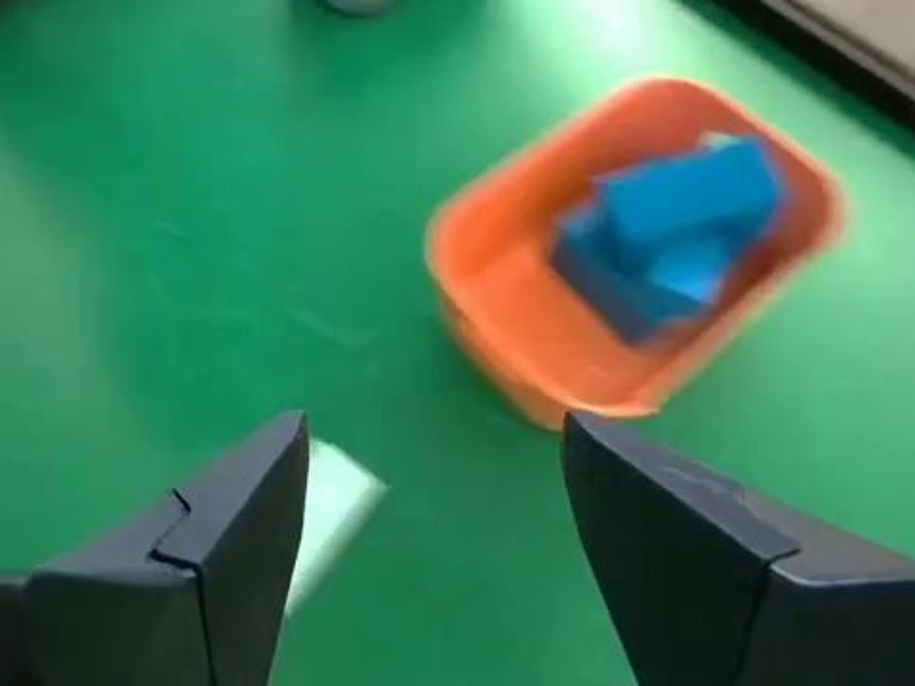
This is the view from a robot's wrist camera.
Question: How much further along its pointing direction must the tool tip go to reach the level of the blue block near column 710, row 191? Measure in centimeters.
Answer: approximately 13.5 centimeters

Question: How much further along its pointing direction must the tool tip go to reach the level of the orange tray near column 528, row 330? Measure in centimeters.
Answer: approximately 16.5 centimeters

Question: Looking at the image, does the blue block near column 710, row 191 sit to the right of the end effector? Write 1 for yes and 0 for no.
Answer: 1

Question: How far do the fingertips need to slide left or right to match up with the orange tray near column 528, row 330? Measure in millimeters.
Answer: right: 51 millimeters

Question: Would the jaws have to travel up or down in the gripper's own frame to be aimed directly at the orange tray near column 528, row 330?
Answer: down

